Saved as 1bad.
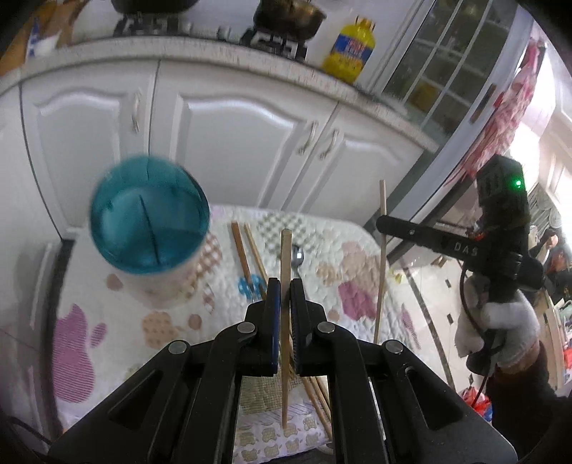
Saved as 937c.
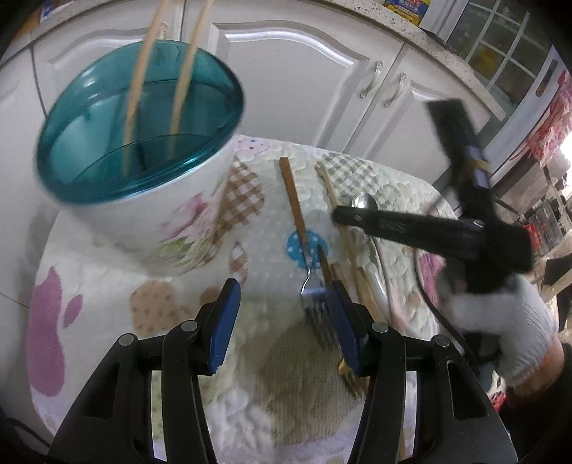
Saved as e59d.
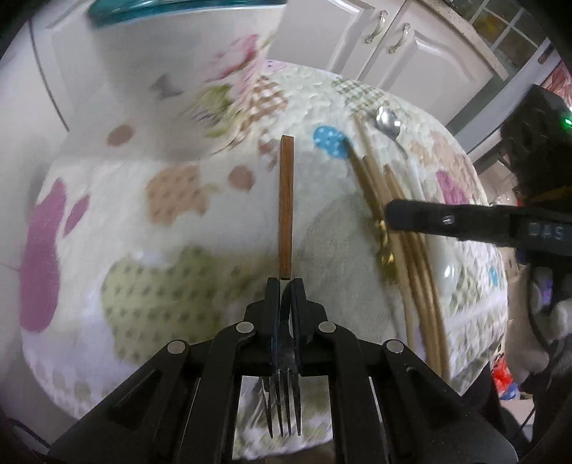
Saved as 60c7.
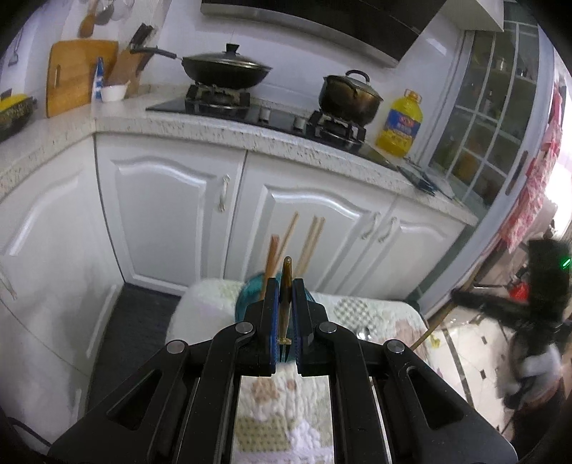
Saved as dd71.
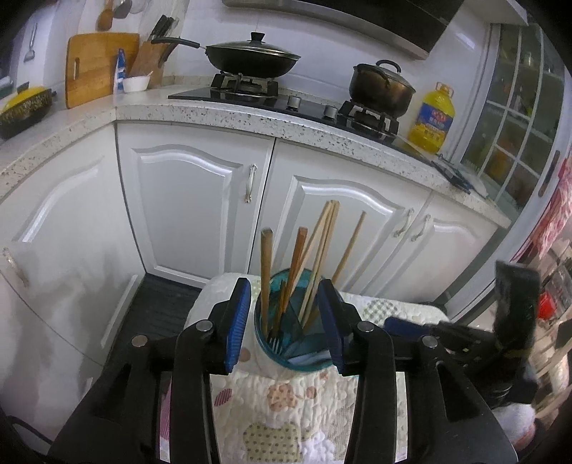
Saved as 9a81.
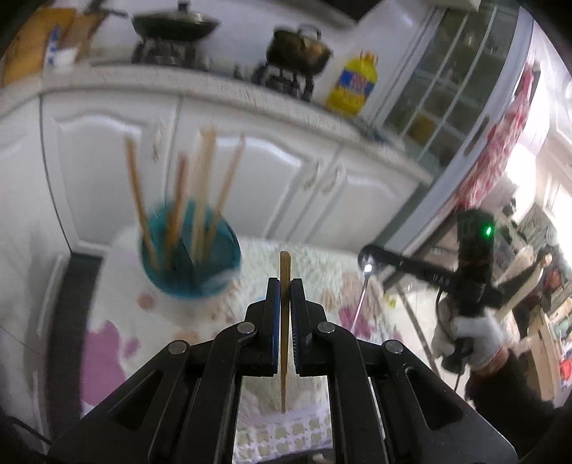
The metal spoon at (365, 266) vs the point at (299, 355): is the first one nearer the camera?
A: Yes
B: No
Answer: B
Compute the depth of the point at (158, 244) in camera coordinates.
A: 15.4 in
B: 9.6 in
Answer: B
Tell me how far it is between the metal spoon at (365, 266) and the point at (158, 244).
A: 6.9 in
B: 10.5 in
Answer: B
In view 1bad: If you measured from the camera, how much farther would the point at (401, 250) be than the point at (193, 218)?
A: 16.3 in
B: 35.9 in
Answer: B
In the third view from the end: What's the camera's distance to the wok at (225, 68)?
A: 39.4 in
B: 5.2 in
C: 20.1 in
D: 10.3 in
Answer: C
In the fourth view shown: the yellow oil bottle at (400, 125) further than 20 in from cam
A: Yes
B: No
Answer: A
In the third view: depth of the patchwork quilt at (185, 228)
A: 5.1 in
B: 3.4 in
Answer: A
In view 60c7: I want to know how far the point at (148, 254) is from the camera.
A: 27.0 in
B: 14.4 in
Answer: A
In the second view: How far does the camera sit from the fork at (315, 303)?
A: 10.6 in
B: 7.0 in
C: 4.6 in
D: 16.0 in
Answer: B
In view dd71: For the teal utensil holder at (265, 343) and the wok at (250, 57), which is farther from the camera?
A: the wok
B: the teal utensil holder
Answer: A
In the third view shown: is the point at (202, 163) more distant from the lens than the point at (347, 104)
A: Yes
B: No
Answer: B
